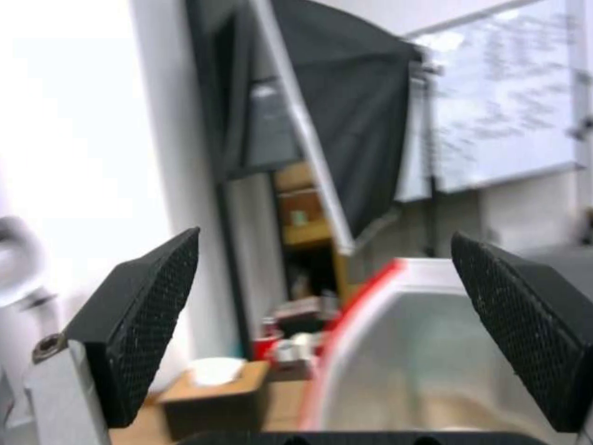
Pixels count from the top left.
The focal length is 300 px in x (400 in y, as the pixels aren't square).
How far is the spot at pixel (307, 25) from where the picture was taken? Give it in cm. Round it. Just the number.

93

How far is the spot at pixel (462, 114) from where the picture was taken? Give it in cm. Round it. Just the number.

210

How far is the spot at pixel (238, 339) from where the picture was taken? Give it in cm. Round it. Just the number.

103

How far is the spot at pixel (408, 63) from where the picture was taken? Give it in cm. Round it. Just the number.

93

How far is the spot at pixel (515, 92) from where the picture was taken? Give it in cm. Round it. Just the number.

202

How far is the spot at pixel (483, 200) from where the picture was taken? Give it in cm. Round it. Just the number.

228

